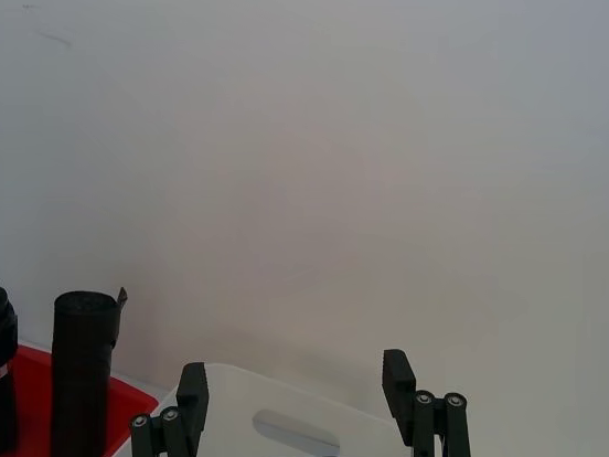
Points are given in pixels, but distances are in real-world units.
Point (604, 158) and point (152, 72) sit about 15.1in from each other.
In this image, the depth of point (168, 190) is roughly 16.7in.
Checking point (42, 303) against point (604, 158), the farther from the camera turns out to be point (42, 303).
